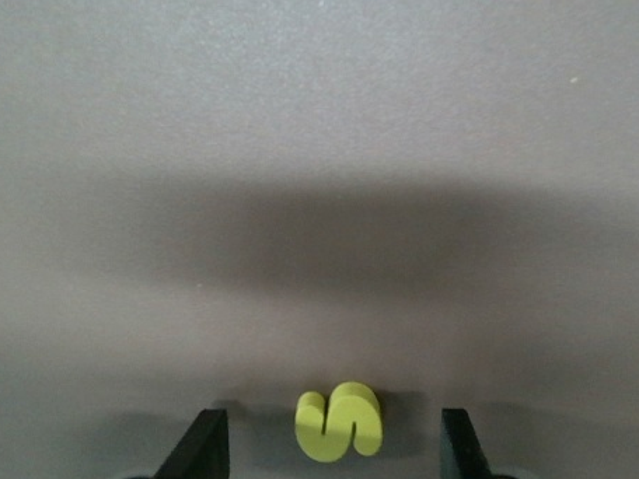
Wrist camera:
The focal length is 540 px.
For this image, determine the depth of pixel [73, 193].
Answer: roughly 15.0 centimeters
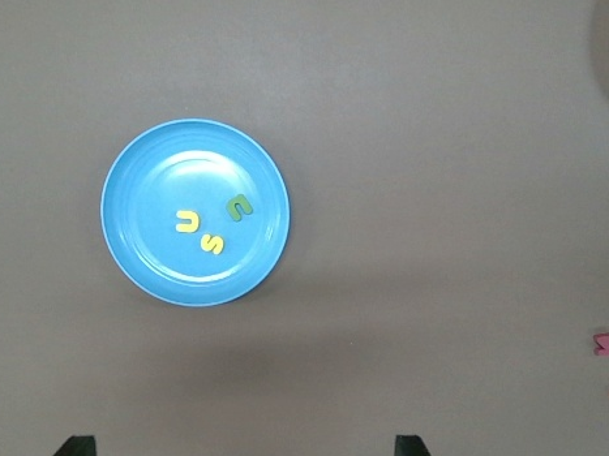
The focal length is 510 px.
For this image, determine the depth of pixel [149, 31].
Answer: roughly 52.7 centimeters
